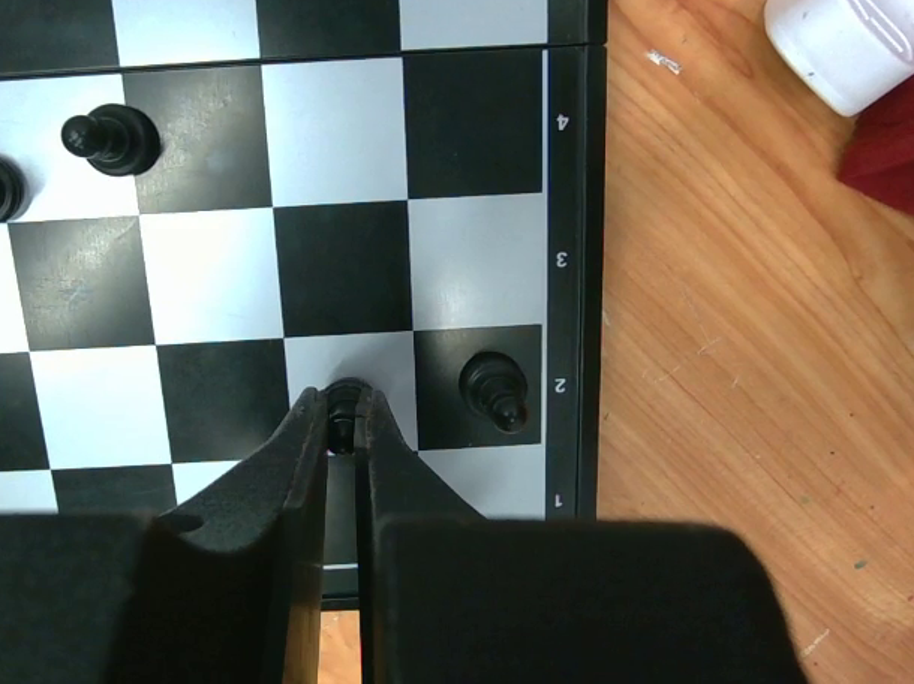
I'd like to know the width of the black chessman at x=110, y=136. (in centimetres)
~1.5 centimetres

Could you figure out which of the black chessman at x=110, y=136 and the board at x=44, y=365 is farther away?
the board

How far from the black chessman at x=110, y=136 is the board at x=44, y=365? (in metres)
~0.061 metres

